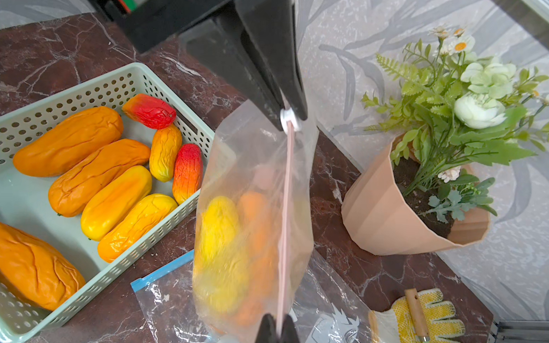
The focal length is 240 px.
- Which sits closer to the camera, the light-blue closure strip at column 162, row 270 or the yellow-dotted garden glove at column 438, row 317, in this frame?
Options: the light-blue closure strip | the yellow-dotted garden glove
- the light-blue closure strip
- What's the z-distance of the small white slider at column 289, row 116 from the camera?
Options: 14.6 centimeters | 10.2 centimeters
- 14.6 centimeters
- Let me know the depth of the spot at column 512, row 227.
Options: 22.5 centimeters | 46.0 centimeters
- 46.0 centimeters
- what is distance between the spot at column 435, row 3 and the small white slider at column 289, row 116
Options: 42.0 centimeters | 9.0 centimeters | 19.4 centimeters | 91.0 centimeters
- 42.0 centimeters
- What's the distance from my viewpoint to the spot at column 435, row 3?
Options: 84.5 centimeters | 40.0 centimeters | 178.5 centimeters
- 40.0 centimeters
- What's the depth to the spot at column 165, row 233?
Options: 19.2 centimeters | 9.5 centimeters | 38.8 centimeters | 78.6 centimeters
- 38.8 centimeters
